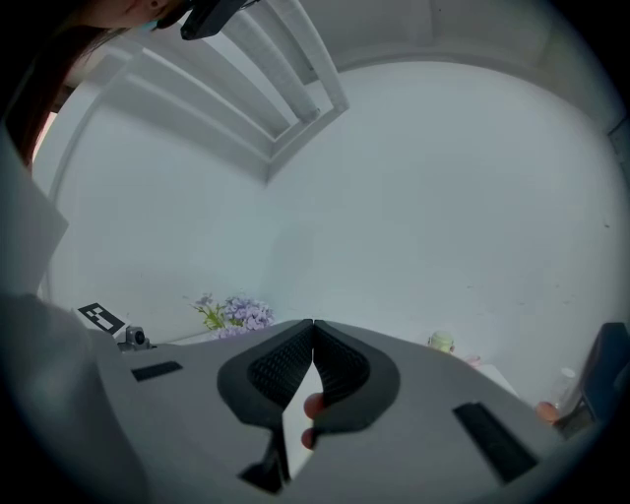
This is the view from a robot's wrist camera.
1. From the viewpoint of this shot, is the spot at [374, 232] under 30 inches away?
yes
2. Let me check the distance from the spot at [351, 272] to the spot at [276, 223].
18.8 inches
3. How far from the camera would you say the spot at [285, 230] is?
30.0 inches
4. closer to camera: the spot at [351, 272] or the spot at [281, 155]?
the spot at [351, 272]
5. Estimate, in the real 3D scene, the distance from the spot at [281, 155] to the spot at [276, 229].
19.4 inches
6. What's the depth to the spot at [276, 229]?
31.2 inches
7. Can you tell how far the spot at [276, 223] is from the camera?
31.4 inches
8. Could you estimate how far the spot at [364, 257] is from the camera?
22.7 inches
